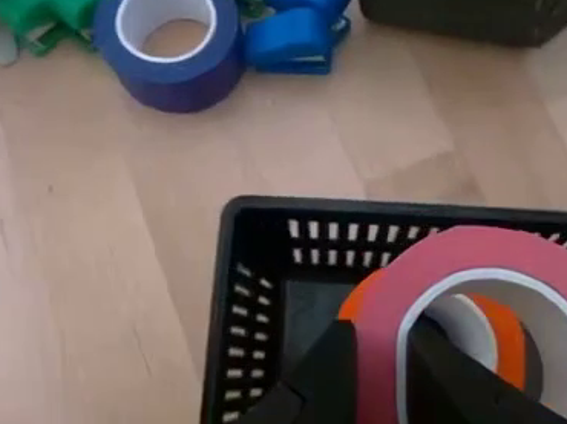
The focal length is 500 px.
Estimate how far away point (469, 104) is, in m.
0.23
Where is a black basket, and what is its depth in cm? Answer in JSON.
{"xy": [302, 245], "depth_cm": 18.4}
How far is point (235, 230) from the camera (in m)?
0.16
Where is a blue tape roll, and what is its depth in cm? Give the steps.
Position in the image: (180, 84)
Opposite edges: (100, 49), (241, 49)
Apparent span = 241 - 100 = 141 px
Real span ≈ 5.8 cm
Distance = focal length × real span / apparent span = 500 × 5.8 / 141 = 20.6 cm
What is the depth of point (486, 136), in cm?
22.5
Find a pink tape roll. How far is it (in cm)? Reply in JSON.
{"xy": [503, 264], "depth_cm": 11.0}
